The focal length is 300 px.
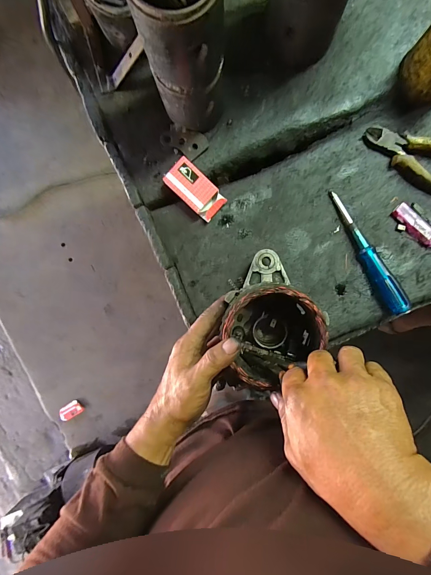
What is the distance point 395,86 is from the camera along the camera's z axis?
0.396m

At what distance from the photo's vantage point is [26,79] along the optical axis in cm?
131.2

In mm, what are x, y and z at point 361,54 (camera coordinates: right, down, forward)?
(199, -313, 399)

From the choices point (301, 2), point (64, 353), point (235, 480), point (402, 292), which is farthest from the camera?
point (64, 353)

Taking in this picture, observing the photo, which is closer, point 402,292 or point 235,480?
point 235,480

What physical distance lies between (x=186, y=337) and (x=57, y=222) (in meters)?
1.185

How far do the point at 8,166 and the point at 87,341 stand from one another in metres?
0.806

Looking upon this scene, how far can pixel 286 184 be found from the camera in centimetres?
41.8

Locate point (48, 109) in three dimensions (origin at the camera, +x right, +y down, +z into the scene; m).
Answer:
(-0.683, -0.730, 1.335)

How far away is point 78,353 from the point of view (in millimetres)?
1310

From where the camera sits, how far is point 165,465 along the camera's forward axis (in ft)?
1.060

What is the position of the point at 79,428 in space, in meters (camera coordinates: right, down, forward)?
(-0.576, 0.607, 1.308)

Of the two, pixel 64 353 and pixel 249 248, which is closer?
pixel 249 248

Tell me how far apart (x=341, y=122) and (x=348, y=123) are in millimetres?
11

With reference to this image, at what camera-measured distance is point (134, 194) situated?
0.422 metres

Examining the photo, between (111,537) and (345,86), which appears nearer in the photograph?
(111,537)

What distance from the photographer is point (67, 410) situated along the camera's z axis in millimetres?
1296

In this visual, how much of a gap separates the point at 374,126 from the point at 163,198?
1.003 feet

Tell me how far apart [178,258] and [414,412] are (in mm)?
1411

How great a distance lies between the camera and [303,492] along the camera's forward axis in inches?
8.42

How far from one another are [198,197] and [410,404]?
4.684 feet

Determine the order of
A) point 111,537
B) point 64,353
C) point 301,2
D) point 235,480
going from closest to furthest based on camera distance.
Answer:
point 235,480, point 111,537, point 301,2, point 64,353

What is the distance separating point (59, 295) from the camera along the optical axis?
132.7cm
